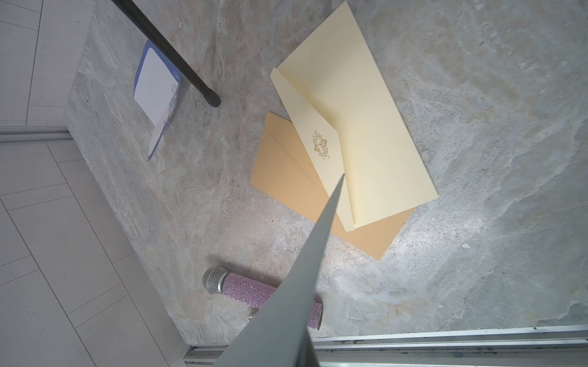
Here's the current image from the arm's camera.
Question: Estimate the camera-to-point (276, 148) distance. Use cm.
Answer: 30.4 cm

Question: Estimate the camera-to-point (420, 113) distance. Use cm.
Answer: 21.5 cm

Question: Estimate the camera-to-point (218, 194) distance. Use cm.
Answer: 38.8 cm

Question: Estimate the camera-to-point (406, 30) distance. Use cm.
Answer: 20.2 cm

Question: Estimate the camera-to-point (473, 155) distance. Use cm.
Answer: 20.5 cm

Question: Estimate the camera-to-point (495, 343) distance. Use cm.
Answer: 24.4 cm

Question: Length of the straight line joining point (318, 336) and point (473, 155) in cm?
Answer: 34.5 cm

